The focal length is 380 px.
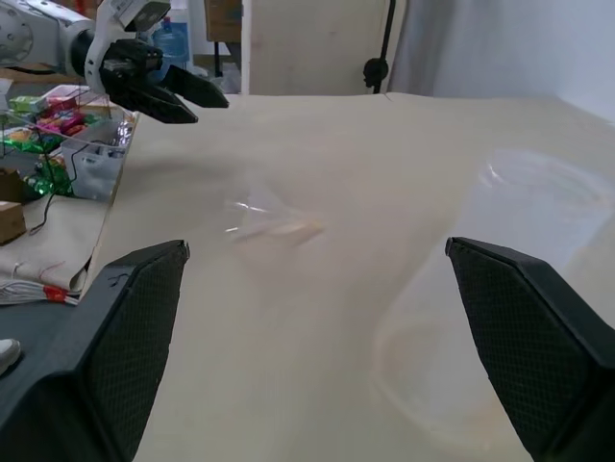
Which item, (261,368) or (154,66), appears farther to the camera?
(154,66)

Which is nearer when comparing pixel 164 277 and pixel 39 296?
pixel 164 277

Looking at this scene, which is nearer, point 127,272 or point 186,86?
point 127,272

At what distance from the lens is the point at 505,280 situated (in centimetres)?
7.6

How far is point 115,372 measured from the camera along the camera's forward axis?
62 mm

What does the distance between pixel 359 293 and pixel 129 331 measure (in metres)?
0.214

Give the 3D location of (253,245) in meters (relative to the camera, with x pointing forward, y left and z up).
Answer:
(0.308, 0.040, -0.012)

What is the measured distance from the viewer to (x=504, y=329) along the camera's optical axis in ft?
0.248

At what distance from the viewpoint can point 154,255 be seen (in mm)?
83

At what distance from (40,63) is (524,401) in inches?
17.40

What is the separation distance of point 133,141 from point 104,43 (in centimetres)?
14.7

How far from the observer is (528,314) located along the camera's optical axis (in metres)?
0.068

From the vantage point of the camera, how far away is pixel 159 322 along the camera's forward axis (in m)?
0.081

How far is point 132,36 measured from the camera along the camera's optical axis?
1.144 ft

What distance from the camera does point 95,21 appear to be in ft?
1.171

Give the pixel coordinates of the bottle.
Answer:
(171, 40)

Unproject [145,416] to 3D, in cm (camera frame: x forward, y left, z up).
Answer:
(7.4, 3.1, -3.6)

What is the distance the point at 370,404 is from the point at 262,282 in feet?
0.373

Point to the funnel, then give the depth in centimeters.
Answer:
(265, 218), 33.6 centimeters
